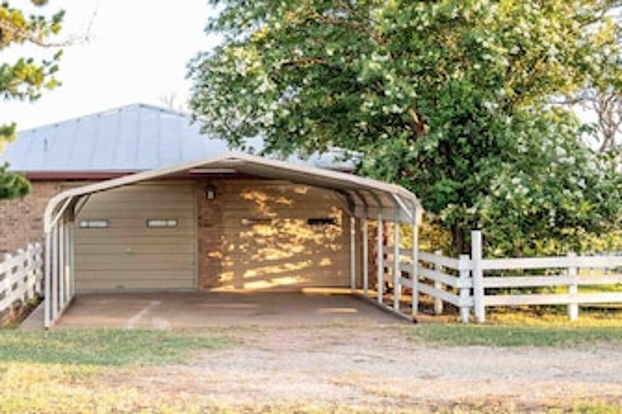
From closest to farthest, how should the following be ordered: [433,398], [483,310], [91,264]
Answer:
[433,398] → [483,310] → [91,264]

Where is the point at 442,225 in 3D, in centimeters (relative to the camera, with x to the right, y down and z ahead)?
(197, 28, 1653)

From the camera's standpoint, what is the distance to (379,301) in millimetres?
17087

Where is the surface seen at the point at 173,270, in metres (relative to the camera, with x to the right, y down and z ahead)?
(-2.66, 1.22, 20.71)

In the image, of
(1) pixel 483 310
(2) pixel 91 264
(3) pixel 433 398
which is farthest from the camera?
(2) pixel 91 264

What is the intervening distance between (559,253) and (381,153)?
296 centimetres

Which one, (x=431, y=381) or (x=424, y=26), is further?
(x=424, y=26)

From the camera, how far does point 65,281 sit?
17.4m

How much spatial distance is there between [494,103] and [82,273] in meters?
9.01

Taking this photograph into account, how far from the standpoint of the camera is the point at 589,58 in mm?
15696

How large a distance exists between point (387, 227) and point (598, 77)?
647cm

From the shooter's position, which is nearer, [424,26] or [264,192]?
[424,26]

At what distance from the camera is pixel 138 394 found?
8498 millimetres

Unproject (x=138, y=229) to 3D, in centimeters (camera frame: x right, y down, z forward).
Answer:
(-335, 43, 2069)

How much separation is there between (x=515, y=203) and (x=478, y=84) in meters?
1.93

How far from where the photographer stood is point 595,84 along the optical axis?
16701 millimetres

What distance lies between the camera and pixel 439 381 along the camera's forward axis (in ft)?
31.1

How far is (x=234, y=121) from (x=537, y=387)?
900 centimetres

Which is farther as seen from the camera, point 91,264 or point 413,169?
point 91,264

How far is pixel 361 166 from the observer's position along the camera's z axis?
16.1 metres

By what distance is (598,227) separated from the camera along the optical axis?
15945 mm

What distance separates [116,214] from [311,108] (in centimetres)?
588

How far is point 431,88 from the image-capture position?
15973 mm
